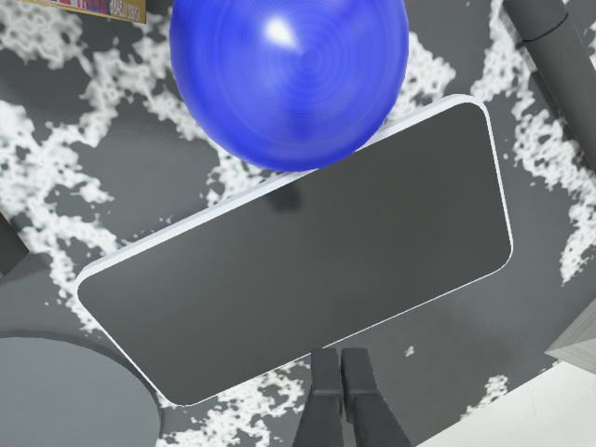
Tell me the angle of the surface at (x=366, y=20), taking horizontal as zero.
~24 deg
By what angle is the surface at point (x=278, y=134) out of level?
~36 deg
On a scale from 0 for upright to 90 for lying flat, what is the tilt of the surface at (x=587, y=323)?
~0 deg
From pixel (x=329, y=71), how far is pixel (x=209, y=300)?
~10 cm
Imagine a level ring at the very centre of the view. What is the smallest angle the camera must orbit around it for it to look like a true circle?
~26 deg
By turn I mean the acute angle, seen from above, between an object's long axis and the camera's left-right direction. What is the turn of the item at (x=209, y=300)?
~24 deg
